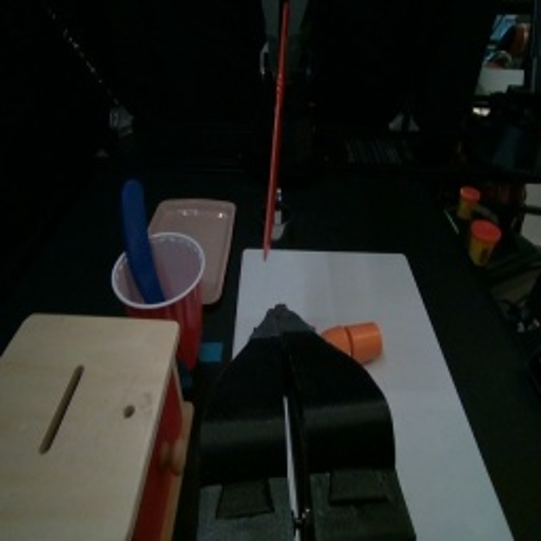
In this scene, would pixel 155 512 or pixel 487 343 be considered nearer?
pixel 155 512

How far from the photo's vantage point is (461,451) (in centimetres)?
34.7

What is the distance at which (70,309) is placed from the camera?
0.454 m

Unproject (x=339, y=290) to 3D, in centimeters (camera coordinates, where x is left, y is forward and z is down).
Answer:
(-10.3, 49.3, 1.9)

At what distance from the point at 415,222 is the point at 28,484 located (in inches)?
23.96

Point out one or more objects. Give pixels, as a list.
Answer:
- carrot (351, 341)

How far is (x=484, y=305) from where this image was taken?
1.590ft

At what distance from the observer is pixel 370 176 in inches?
28.07

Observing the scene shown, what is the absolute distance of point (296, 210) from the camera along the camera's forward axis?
61.9cm

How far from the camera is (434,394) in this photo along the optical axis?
1.274 feet

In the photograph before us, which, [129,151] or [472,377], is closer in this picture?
[472,377]

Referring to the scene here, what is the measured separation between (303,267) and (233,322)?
137 mm

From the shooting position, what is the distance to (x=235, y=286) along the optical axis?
0.494 metres

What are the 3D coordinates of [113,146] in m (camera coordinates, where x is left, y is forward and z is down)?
(0.356, 0.746, -0.216)

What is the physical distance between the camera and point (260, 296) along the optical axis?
48.0cm

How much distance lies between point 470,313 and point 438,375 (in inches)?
4.63

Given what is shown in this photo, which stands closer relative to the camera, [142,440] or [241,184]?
[142,440]

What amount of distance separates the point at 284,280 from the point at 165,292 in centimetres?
17.8
